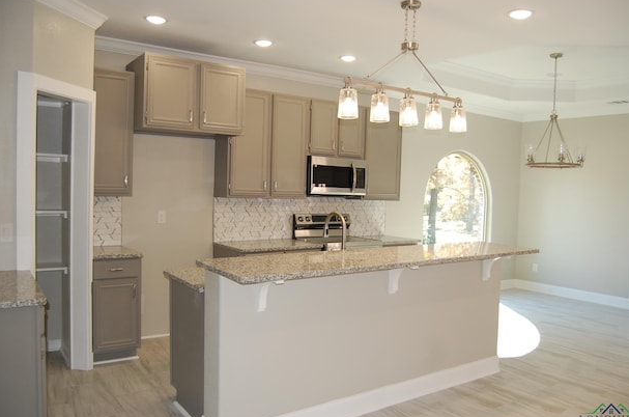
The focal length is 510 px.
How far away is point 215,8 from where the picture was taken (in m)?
3.49

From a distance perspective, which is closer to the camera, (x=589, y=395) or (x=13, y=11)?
(x=13, y=11)

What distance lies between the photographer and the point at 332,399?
3096 millimetres

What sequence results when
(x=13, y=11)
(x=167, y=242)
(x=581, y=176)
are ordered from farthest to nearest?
(x=581, y=176) > (x=167, y=242) > (x=13, y=11)

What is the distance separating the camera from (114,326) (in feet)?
12.9

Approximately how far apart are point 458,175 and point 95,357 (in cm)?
518

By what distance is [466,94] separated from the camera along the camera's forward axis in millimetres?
6150

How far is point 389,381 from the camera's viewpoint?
3.37 metres

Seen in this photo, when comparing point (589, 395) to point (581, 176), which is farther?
point (581, 176)

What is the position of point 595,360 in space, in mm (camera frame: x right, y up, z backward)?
(2448, -1323, -4458)

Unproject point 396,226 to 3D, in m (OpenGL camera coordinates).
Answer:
(1.01, -0.22, -6.31)

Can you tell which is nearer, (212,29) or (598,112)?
(212,29)

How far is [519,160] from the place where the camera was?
784 centimetres

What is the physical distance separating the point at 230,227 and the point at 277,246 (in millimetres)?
610

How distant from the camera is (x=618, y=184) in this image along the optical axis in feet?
22.0

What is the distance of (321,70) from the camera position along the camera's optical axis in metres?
5.23

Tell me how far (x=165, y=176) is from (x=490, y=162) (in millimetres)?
4806

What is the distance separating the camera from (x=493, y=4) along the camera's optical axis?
10.6 feet

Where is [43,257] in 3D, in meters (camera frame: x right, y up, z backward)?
(-2.17, -0.39, -4.06)

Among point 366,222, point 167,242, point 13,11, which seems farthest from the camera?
point 366,222

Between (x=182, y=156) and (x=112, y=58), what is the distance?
1.01m

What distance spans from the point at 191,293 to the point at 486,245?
7.53 ft

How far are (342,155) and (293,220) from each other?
0.86 metres
